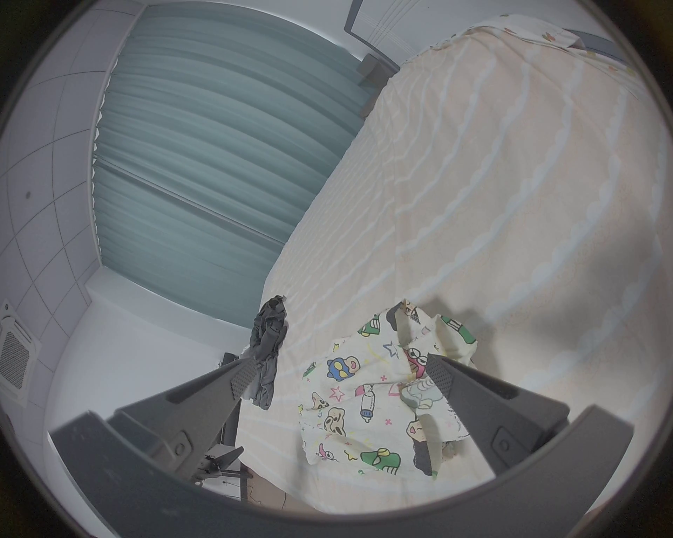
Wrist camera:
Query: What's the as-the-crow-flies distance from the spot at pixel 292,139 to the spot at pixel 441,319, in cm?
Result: 155.3 centimetres
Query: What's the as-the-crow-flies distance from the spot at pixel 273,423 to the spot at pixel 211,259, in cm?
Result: 183.3 centimetres
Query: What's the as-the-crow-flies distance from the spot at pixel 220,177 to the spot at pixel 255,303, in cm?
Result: 155.6 centimetres
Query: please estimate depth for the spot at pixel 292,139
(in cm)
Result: 120.2 centimetres
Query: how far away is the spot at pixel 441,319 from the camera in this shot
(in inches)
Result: 5.9 inches
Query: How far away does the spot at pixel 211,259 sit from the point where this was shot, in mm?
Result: 1741 millimetres
